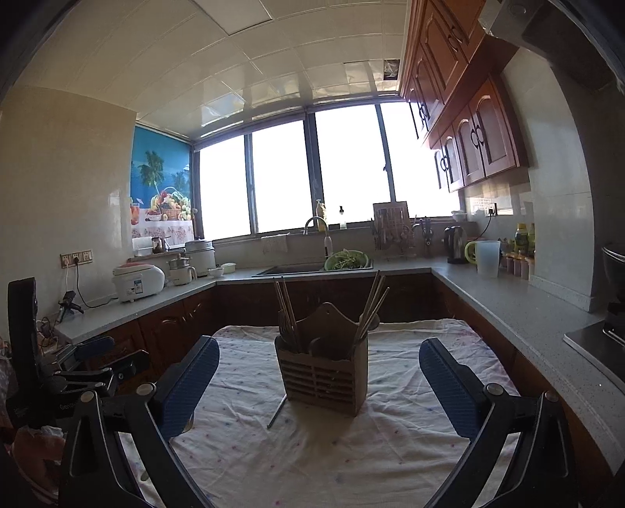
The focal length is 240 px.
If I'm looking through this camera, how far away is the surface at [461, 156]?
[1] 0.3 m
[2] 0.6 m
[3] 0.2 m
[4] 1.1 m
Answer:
4
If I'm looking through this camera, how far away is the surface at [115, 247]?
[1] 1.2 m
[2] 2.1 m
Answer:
1
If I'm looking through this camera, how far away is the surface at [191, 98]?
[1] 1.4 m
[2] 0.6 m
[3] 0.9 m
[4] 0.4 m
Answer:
1
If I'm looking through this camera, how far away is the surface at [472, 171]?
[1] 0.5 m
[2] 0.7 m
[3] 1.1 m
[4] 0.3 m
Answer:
3
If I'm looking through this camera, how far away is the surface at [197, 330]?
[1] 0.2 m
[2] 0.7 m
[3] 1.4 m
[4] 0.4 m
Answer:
3
